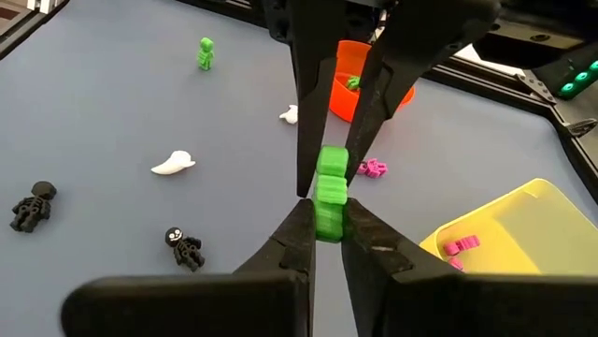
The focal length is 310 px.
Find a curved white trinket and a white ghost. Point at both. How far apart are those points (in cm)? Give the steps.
Curved white trinket: at (179, 162), depth ~ 25.4 cm
White ghost: at (290, 116), depth ~ 32.8 cm
Offset across the image ~ 10.3 cm
Depth offset = 32.8 - 25.4 = 7.4 cm
Straight-line distance = sqrt(offset across the image**2 + depth offset**2) = sqrt(10.3**2 + 7.4**2) = 12.7 cm
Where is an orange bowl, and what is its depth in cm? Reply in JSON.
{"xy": [351, 51], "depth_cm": 39.7}
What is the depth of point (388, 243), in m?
0.073
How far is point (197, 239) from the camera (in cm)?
22.2
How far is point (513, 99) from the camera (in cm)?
50.6
